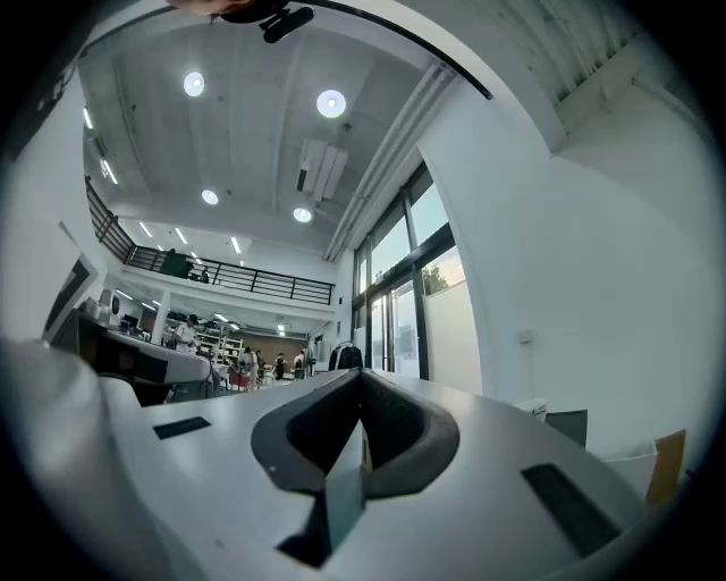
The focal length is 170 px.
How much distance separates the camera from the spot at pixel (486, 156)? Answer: 1.26 metres
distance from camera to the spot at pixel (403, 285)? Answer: 2.80 metres
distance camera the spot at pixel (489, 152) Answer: 1.22 metres
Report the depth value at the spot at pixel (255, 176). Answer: 4.23 metres
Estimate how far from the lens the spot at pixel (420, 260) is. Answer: 2.44 metres
